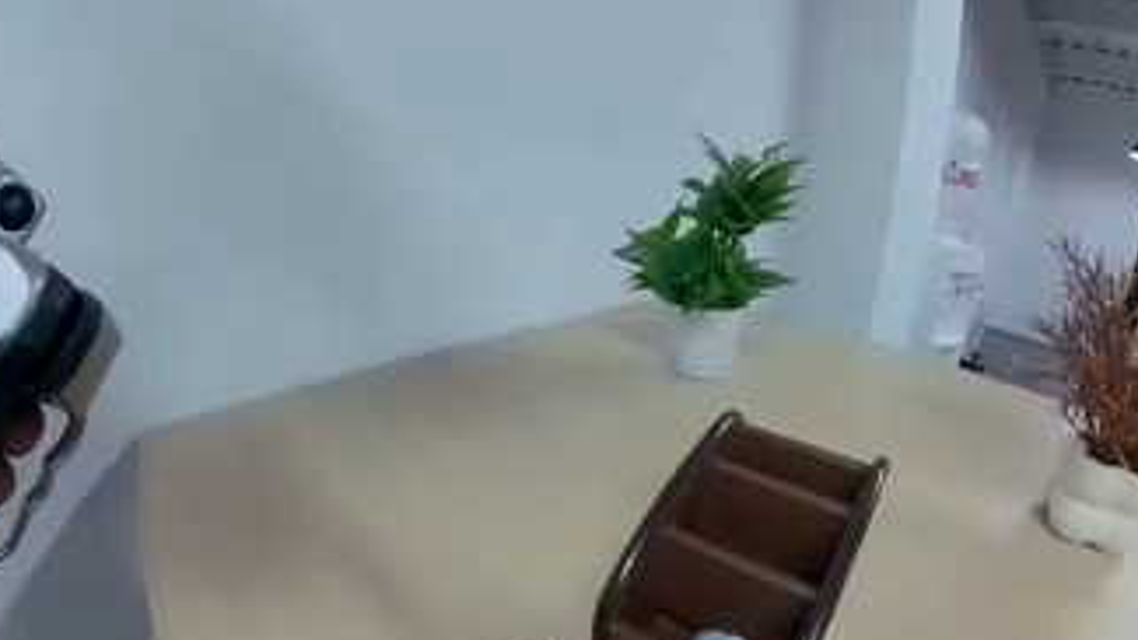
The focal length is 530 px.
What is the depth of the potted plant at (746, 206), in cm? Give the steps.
Real span ≈ 21.8 cm
Endpoints: (674, 306), (787, 150)
Span in the image = √((787 − 674)² + (306 − 150)²) = 193 px
Depth = focal length × real span ÷ span in the image = 530 × 21.8 ÷ 193 = 59.9 cm
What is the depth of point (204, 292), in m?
0.500
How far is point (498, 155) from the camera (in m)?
0.682
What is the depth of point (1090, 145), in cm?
277.8
